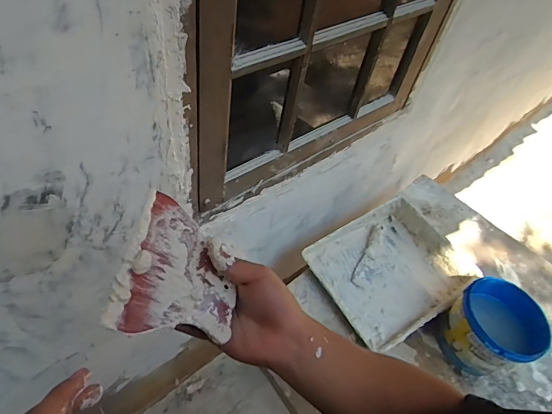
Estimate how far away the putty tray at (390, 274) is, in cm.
96.9
